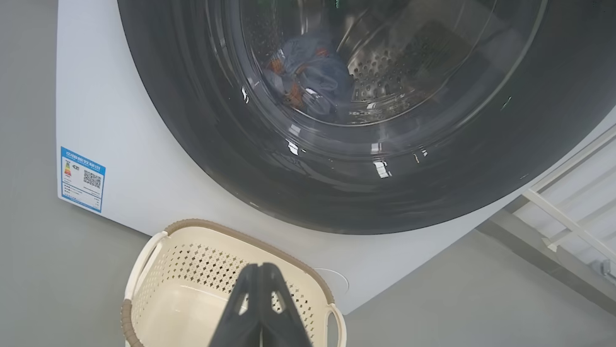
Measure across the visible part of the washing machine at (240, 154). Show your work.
Physical span ~ 61.5 cm
Opposite edges: (57, 154), (570, 154)
Span in pixels = 570 - 57 = 513 px
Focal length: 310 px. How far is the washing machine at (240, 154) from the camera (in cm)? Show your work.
Distance = focal length * physical span / span in pixels = 310 * 61.5 / 513 = 37.2 cm
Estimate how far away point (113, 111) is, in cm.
36.6
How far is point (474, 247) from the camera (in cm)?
113.5
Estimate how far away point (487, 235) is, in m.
1.282
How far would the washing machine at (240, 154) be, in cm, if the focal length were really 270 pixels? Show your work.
Distance = focal length * physical span / span in pixels = 270 * 61.5 / 513 = 32.4 cm
